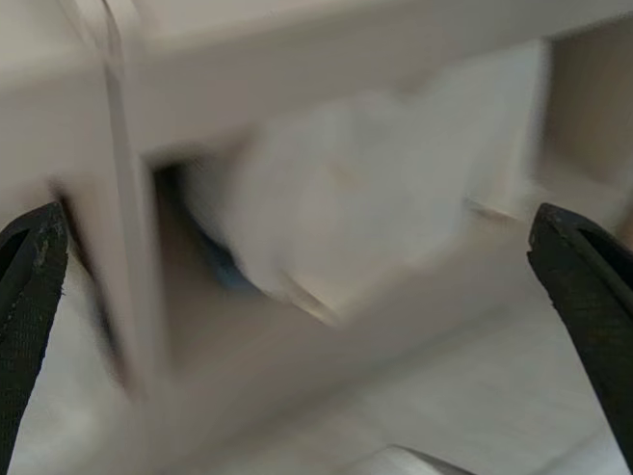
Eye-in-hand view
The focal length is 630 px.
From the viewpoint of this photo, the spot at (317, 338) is 914 mm away.
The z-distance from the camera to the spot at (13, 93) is 355 mm.
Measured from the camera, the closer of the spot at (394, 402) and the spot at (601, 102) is the spot at (601, 102).
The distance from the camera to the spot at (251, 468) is 1106 mm.
